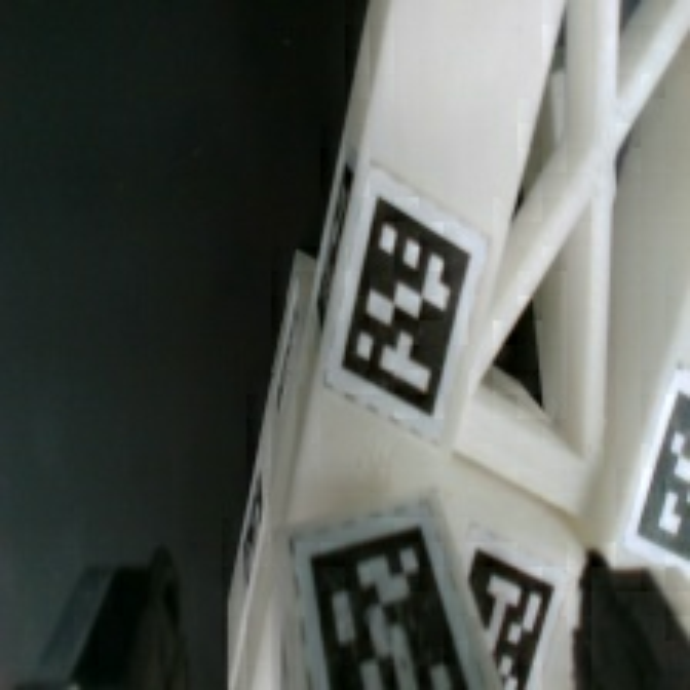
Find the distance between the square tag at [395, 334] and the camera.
99 mm
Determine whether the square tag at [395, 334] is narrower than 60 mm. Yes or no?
Yes
